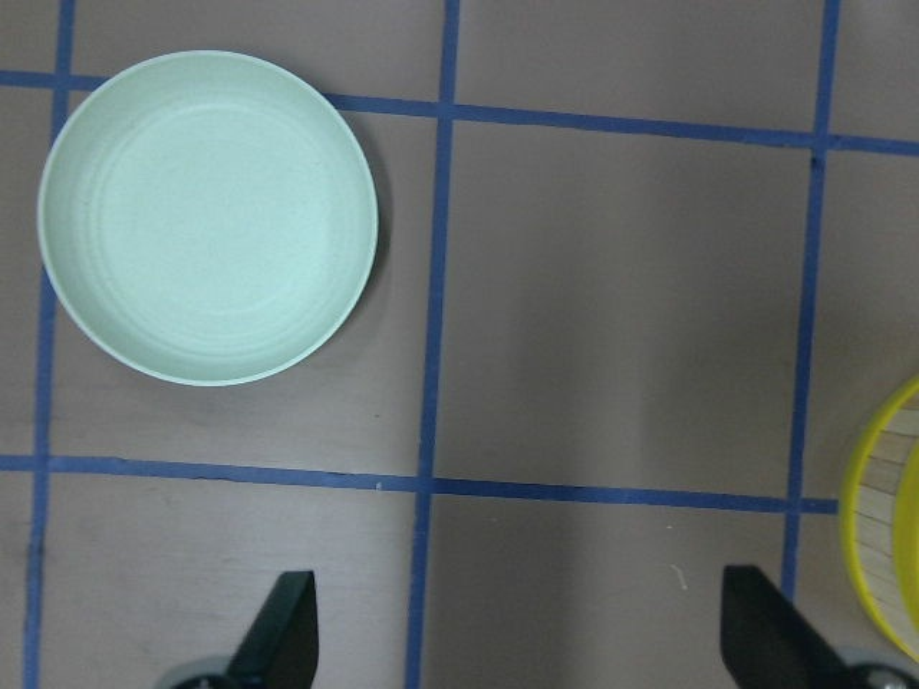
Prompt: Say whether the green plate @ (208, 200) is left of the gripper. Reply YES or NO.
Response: YES

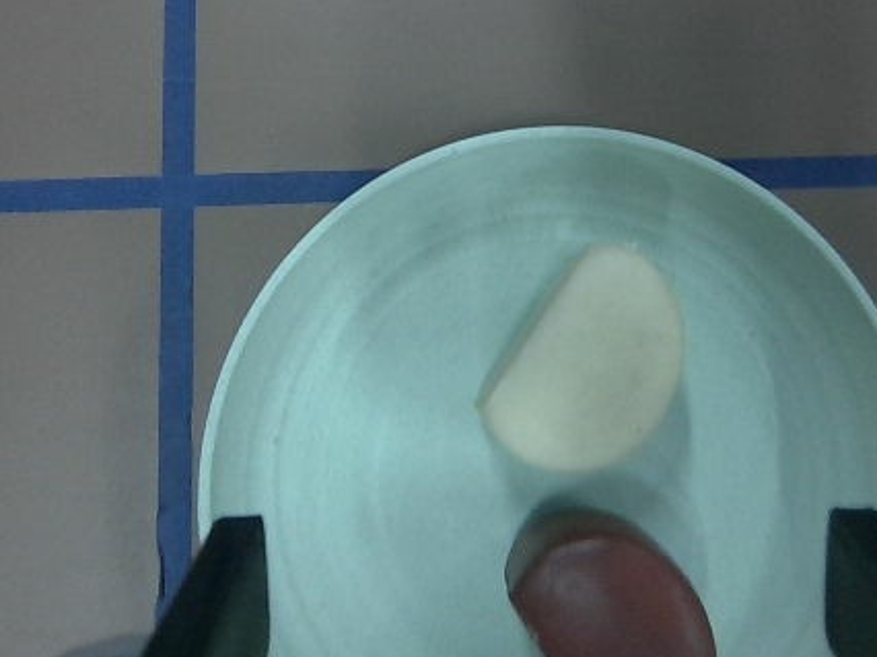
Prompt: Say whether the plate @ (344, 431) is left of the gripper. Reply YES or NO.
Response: YES

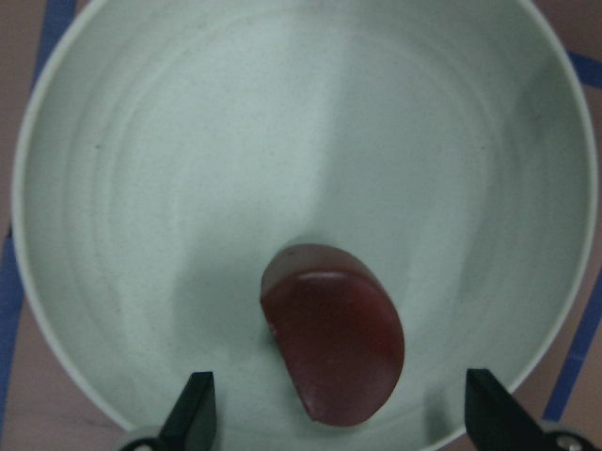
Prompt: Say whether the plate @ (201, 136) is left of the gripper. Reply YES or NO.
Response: YES

